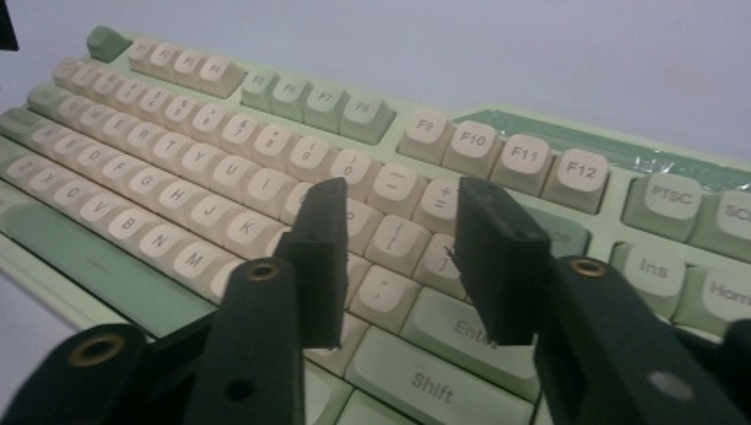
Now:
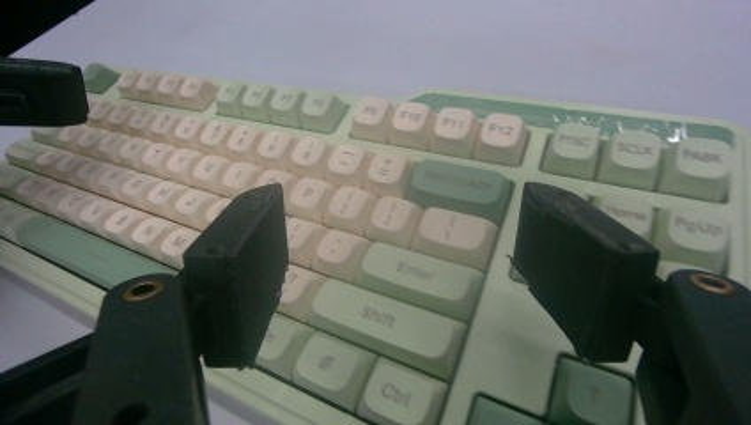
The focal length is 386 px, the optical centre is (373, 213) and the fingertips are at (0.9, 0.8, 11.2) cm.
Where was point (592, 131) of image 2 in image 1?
[693, 186]
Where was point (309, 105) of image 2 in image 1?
[352, 109]
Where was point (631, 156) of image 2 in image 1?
[740, 223]
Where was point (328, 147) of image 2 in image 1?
[374, 164]
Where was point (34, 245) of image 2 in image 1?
[26, 239]
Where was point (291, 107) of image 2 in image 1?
[331, 108]
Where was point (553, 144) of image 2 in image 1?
[643, 195]
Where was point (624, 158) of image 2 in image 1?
[732, 225]
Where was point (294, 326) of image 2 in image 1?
[331, 384]
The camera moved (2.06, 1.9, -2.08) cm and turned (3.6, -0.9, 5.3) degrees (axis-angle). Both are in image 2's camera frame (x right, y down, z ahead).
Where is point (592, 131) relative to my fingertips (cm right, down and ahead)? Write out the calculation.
In image 1: (693, 186)
Lens distortion: small
Corrected for the turn = (693, 186) rotated by (-3.6, 0.9, -5.3) degrees = (699, 180)
Disparity in x = 699 − 592 = 107 px
Pixels from centre = 699 − 373 = 326 px
Depth = (focal length × move right − pixels from centre × move ahead) / disparity = (386 × 2.06 − 326 × (-2.08)) / 107 = (795.16 − (-678.08)) / 107 = 1473.24 / 107 = 13.8 cm
Right of the camera = (x − centre x) × depth / focal length = (592 − 373) × 13.8 / 386 = 7.8 cm
Down from the camera = (y − centre y) × depth / focal length = (131 − 213) × 13.8 / 386 = -2.9 cm
Offset = (right, down, depth) − fingertips = (7.8, -2.9, 13.8) − (0.9, 0.8, 11.2) = (6.9, -3.7, 2.6) cm
Between the fingers? no
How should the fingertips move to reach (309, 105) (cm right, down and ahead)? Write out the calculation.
In image 1: (352, 109)
Lens distortion: small
Corrected for the turn = (352, 109) rotated by (-3.6, 0.9, -5.3) degrees = (350, 137)
Disparity in x = 350 − 309 = 41 px
Pixels from centre = 350 − 373 = -23 px
Depth = (focal length × move right − pixels from centre × move ahead) / disparity = (386 × 2.06 − (-23) × (-2.08)) / 41 = (795.16 − 47.84) / 41 = 747.32 / 41 = 18.2 cm
Right of the camera = (x − centre x) × depth / focal length = (309 − 373) × 18.2 / 386 = -3.0 cm
Down from the camera = (y − centre y) × depth / focal length = (105 − 213) × 18.2 / 386 = -5.1 cm
Offset = (right, down, depth) − fingertips = (-3.0, -5.1, 18.2) − (0.9, 0.8, 11.2) = (-3.9, -5.9, 7.0) cm
Between the fingers? no
